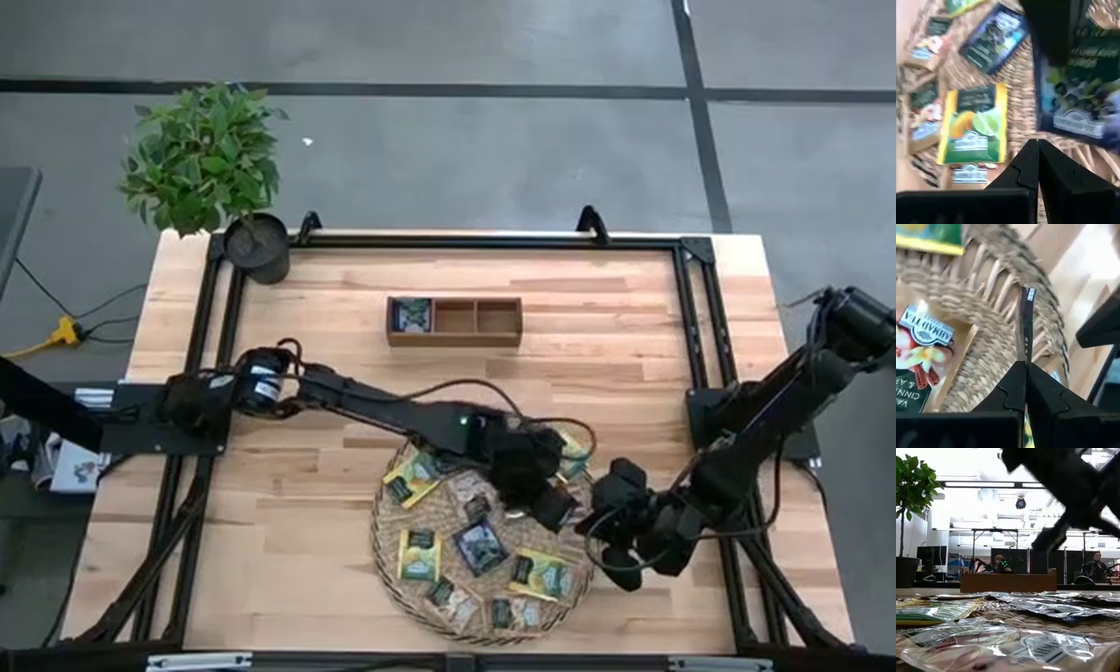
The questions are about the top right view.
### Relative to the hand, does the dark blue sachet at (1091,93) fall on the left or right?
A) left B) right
B

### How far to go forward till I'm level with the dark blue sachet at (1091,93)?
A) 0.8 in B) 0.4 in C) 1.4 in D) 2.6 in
A

